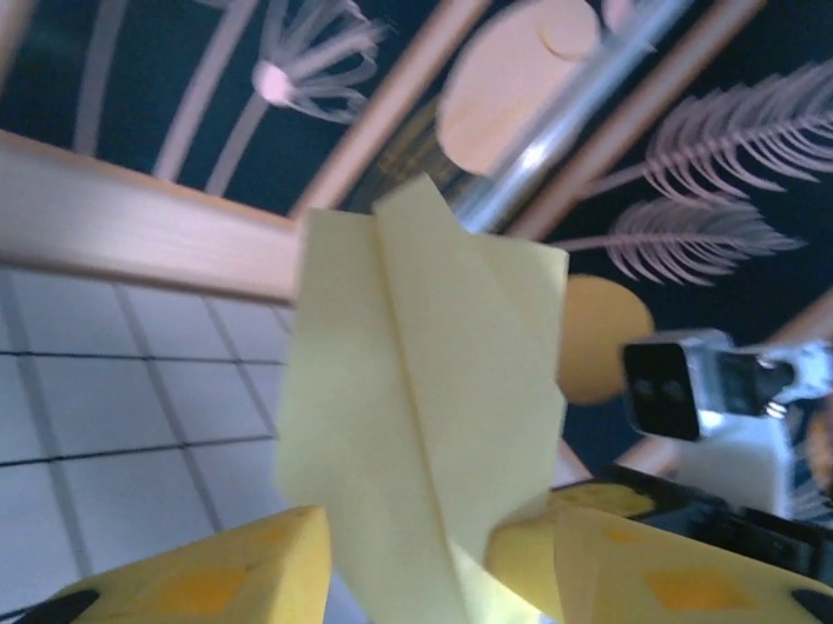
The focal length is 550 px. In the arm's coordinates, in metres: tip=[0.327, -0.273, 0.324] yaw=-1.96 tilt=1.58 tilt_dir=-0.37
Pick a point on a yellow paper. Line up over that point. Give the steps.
Yellow paper: pixel (424, 407)
Spot straight below the gripper: below the picture
Offset right in the picture ≈ 0.016 m
Offset up in the picture ≈ 0.089 m
Picture right, in the arm's axes = (cos(yaw), sin(yaw)) = (cos(-1.96), sin(-1.96)) = (-0.379, -0.925)
Picture up, in the arm's axes = (-sin(yaw), cos(yaw)) = (0.925, -0.379)
Move = offset right × picture right + offset up × picture up = 0.016 × (-0.379, -0.925) + 0.089 × (0.925, -0.379) = (0.076, -0.049) m
Goal = tip + move = (0.327, -0.273) + (0.076, -0.049) = (0.403, -0.322) m
Length of the move = √(0.076² + (-0.049)²) = 0.090 m
Lined up to begin with (within 0.02 m)? 0.090 ≥ 0.02, so no
